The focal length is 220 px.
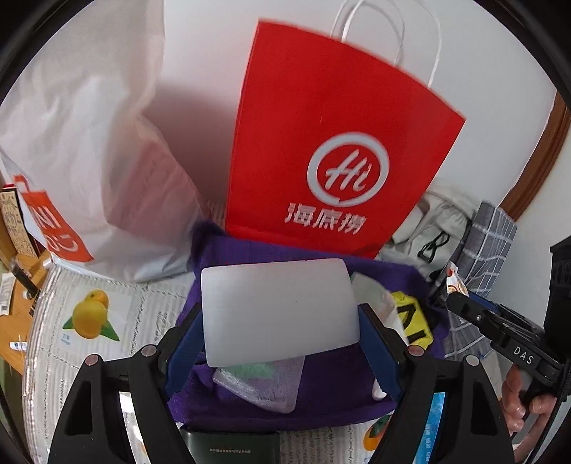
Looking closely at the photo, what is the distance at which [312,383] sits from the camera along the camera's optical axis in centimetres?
20.7

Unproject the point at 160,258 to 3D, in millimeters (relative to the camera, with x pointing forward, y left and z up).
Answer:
(209, 130, -11)

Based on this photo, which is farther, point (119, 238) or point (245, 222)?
point (245, 222)

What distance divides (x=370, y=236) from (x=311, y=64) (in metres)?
0.22

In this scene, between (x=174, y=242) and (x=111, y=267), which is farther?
(x=174, y=242)

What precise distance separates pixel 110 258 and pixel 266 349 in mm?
167

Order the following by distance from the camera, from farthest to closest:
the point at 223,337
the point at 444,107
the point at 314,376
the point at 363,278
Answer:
the point at 363,278, the point at 314,376, the point at 444,107, the point at 223,337

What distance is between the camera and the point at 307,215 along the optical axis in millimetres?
241

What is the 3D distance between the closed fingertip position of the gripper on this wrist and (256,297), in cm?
3.1

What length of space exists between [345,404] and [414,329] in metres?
0.15

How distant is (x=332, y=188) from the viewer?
21.3cm

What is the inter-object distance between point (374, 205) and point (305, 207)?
8.2 centimetres

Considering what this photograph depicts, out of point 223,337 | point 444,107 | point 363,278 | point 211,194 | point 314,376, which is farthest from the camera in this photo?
point 211,194

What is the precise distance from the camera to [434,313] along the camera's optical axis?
0.27m

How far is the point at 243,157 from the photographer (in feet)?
0.61

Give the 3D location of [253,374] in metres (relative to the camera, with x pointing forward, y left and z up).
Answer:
(0.195, 0.029, -0.129)

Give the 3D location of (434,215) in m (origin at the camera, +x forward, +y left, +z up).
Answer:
(0.264, -0.225, 0.048)

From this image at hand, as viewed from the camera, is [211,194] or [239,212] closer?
[239,212]

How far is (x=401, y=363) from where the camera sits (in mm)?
65

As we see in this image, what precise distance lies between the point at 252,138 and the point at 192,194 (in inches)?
3.70

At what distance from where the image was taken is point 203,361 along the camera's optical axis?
0.546 feet

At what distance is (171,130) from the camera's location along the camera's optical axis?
243 millimetres

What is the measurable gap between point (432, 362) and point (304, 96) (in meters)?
0.19

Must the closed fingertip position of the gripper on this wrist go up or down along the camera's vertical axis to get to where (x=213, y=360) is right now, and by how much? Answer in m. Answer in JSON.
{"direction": "down", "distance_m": 0.019}

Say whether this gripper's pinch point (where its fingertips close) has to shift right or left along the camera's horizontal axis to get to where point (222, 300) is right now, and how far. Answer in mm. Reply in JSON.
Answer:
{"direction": "left", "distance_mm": 28}

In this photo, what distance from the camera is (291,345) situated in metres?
0.10

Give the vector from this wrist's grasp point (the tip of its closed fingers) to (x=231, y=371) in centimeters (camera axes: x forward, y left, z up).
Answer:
(5.7, 4.9, -8.6)
